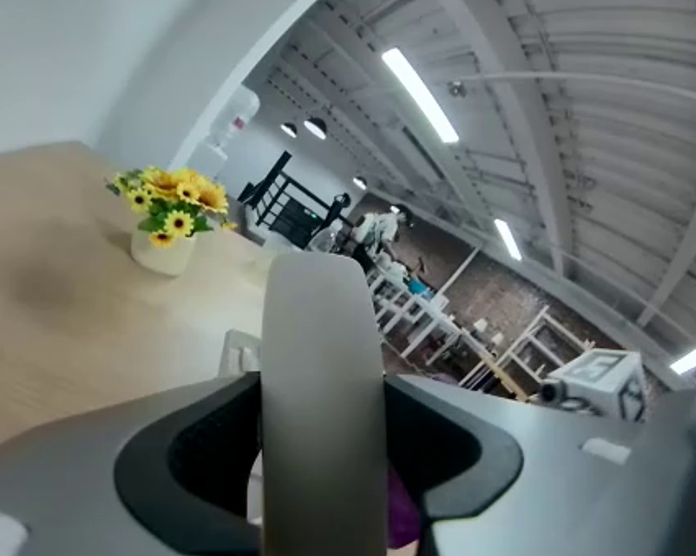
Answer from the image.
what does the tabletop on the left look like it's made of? it looks like light wood or a wood-look laminate.
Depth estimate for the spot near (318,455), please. 9.2 cm
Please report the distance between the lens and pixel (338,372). 10.6 cm
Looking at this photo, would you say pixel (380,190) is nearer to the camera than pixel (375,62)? No
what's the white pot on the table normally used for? it's used for holding plants or flowers.
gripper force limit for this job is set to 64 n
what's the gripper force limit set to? 64 n
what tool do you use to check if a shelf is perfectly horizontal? a spirit level
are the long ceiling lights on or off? they're on
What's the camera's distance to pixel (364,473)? 9.2 cm
